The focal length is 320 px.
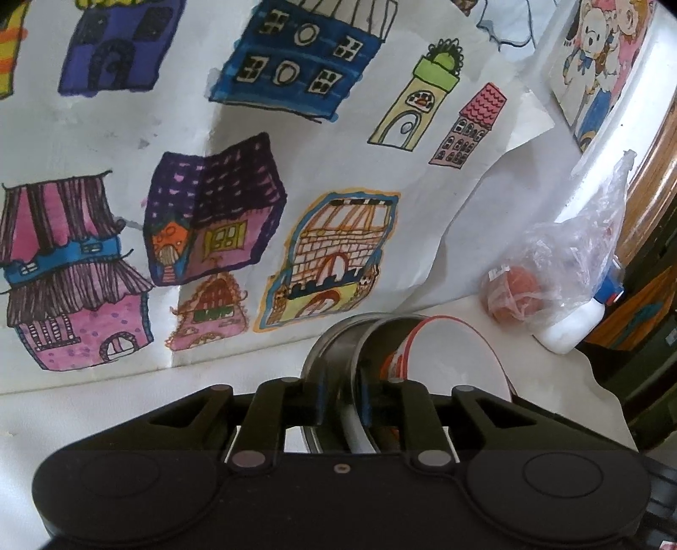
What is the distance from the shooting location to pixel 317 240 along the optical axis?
162mm

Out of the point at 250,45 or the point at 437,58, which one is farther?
the point at 437,58

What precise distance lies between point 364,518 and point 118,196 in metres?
0.114

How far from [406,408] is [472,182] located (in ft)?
0.589

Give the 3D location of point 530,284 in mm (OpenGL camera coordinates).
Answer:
(216, 7, -315)

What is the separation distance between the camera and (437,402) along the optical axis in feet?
0.305

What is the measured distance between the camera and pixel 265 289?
0.164 m

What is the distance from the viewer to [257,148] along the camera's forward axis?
0.104 meters

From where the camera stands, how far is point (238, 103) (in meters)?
0.086

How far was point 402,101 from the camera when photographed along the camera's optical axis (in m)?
0.121

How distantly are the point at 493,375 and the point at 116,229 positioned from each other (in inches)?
8.01

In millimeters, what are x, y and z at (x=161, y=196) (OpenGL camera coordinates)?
(-64, 34, -95)

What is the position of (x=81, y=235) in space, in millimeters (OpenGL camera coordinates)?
(-94, 20, -84)

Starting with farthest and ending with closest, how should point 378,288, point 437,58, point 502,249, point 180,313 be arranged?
point 502,249
point 378,288
point 180,313
point 437,58

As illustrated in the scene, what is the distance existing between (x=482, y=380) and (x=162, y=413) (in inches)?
6.57

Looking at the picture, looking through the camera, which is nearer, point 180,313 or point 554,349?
point 180,313

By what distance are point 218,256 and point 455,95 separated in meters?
0.140

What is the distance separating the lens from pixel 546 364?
337 mm

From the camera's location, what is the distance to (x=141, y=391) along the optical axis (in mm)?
145

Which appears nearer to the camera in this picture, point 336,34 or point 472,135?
point 336,34

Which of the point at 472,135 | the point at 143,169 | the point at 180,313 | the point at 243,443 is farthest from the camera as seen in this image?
the point at 472,135

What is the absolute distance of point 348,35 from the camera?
85 mm

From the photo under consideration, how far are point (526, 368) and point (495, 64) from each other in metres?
0.312
